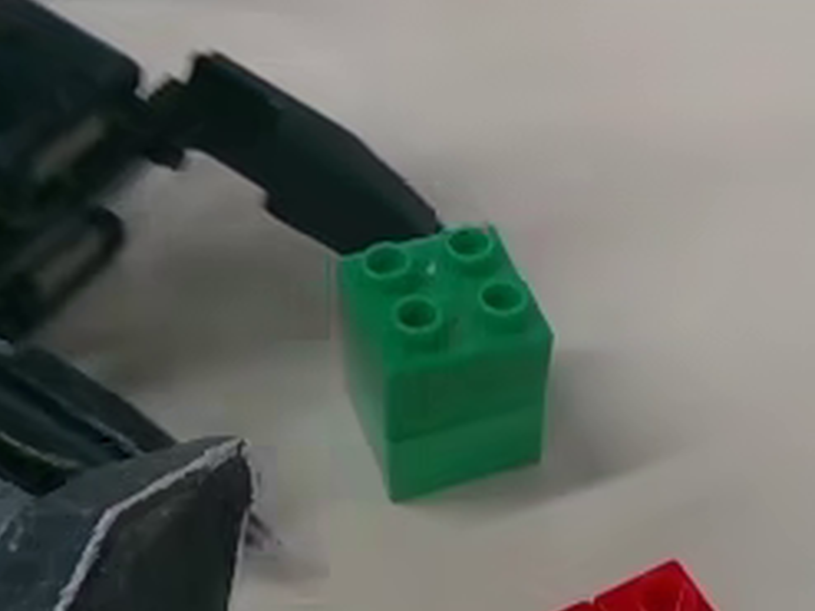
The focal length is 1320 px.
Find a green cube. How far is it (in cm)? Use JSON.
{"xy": [443, 322], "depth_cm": 22.0}
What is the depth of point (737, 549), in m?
0.241
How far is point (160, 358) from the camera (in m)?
0.263
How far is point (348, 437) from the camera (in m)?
0.254
